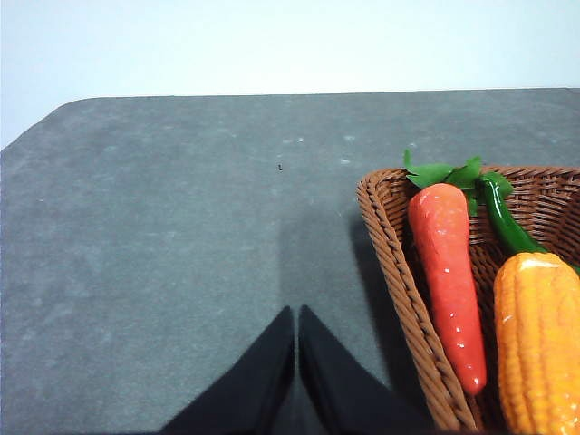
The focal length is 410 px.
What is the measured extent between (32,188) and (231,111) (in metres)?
0.307

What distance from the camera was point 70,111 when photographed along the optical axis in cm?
65.9

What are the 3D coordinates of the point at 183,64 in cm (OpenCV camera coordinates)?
(-19.3, -24.8, 67.5)

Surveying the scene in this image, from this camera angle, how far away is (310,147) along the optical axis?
0.529 metres

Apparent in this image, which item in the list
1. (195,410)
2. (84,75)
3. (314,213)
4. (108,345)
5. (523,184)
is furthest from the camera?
(84,75)

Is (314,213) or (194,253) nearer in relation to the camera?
(194,253)

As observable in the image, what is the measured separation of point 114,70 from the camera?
26.52 inches

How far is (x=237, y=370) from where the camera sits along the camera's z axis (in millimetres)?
87

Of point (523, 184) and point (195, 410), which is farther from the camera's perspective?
point (523, 184)

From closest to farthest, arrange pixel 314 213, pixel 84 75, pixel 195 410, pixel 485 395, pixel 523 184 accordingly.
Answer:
pixel 195 410
pixel 485 395
pixel 523 184
pixel 314 213
pixel 84 75

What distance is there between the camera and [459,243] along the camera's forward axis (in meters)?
0.266

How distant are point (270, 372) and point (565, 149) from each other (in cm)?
56.2

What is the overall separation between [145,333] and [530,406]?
0.728 feet

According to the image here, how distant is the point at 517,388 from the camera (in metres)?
0.183

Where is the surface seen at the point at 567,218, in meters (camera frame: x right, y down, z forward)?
(0.210, 0.002, 0.328)

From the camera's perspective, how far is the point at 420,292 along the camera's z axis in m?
0.268

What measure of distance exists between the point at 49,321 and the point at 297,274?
6.86 inches

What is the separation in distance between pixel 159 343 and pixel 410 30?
2.033 feet

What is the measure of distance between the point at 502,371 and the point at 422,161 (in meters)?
0.328

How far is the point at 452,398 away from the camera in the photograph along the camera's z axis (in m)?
0.166

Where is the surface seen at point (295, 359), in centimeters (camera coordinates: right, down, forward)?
(-0.2, 3.8, 11.1)

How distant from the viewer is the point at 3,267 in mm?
324

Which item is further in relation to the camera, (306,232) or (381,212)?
(306,232)
